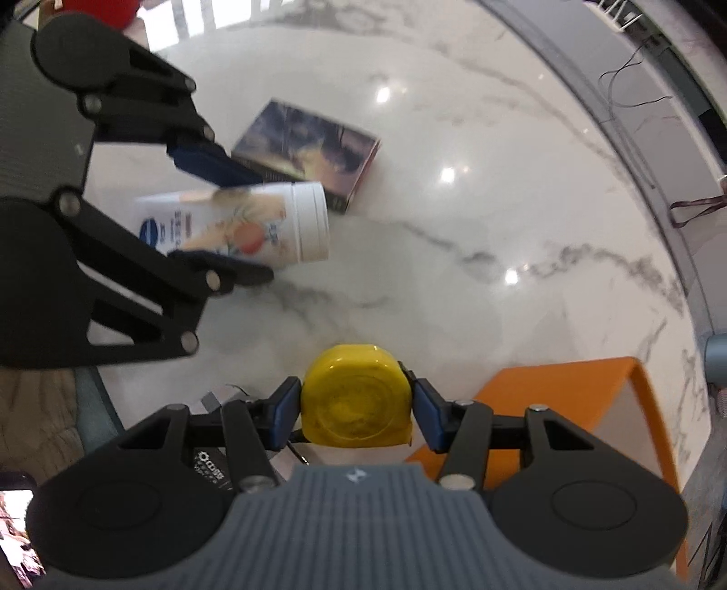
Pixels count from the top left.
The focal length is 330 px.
Could you figure out which of point x=494, y=292 and point x=589, y=413 is farther away?
Answer:
point x=494, y=292
Is the distance from the camera to point x=385, y=119 smaller than the distance from the camera to point x=500, y=377?
Answer:
no
From the camera's viewpoint, is point x=257, y=66 closer in than point x=102, y=420?
Answer:
no
Check whether the distance from the camera to point x=577, y=240 is below 400 mm.
Answer:
yes
